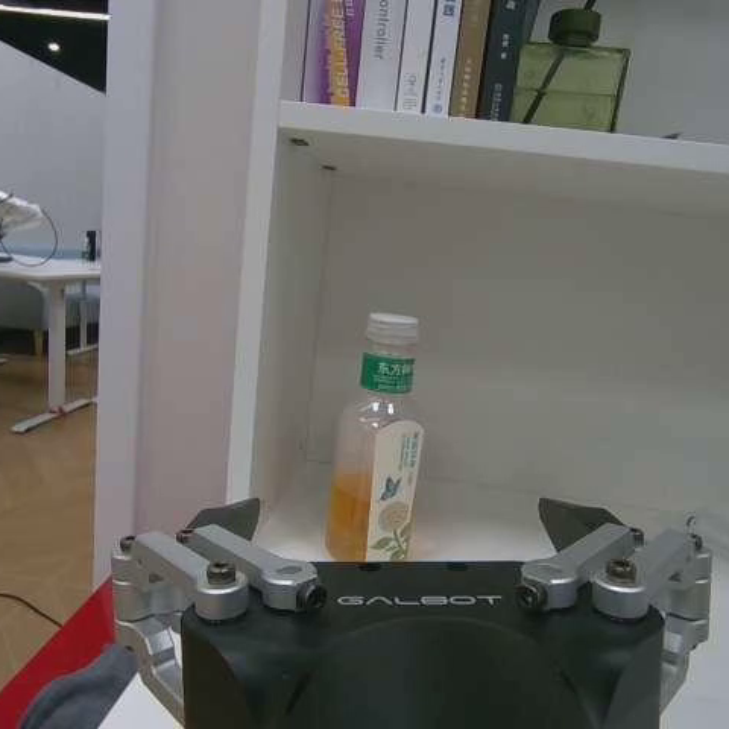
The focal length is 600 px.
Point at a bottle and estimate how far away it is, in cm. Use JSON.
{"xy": [378, 432], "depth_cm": 44.7}
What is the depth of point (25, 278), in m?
2.676
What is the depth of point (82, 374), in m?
3.738
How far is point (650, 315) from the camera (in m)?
0.636
